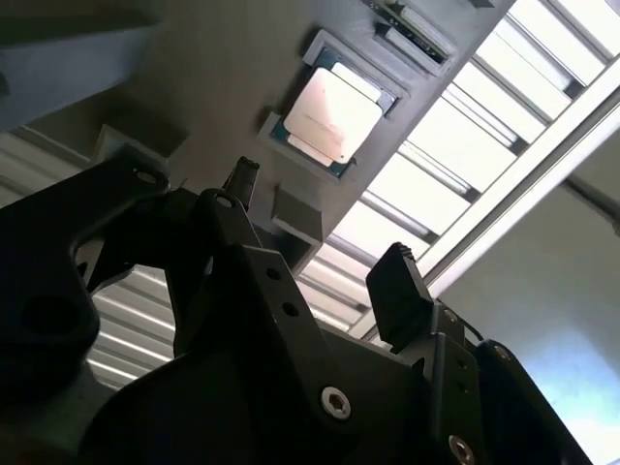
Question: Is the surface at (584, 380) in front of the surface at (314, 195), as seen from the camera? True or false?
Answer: false

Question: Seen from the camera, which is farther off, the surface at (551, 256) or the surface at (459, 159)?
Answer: the surface at (551, 256)

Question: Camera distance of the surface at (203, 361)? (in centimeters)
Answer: 6.9 cm

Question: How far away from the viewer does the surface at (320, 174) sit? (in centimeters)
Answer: 22.3 cm

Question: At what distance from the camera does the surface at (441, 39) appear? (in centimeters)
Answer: 17.5 cm

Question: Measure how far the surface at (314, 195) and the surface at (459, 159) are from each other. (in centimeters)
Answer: 9.4 cm

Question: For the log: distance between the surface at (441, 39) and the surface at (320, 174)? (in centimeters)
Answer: 9.2 cm

